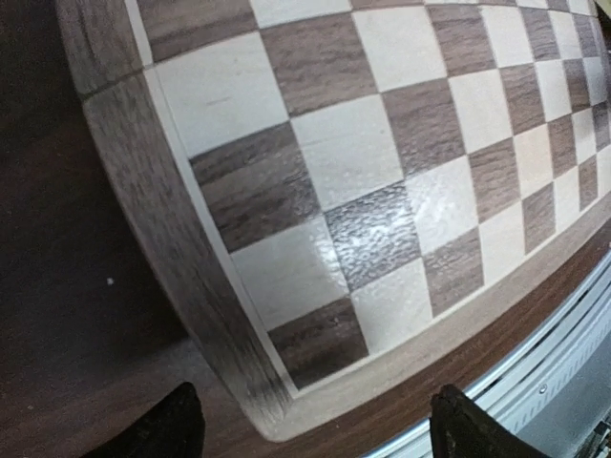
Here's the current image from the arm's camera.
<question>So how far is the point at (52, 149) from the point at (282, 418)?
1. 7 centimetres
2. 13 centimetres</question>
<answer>2.</answer>
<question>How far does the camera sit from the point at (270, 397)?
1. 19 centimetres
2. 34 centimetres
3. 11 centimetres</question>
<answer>3.</answer>
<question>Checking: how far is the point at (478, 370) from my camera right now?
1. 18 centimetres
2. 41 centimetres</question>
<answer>1.</answer>
